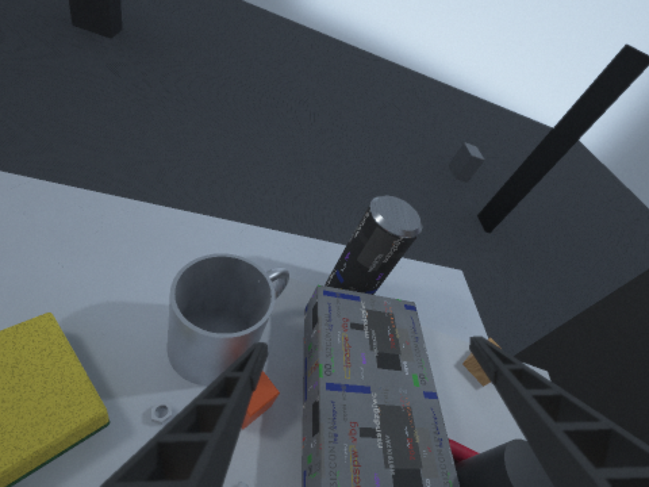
### The sponge located at [22, 398] and the mug located at [221, 309]: which of them is farther from the lens?
the mug

### depth from camera for the can located at [376, 245]
30.7 centimeters

### Can you tell how far the spot at pixel [544, 144] is from the camera?
193.9 centimeters

### Under 55 centimeters from the camera, the nut located at [161, 406]?
yes

### How far is the cylinder located at [503, 467] from me, looking through this camera?
23.2 centimeters

### Give me the range from the camera to the box located at [369, 397].
27.6 centimeters

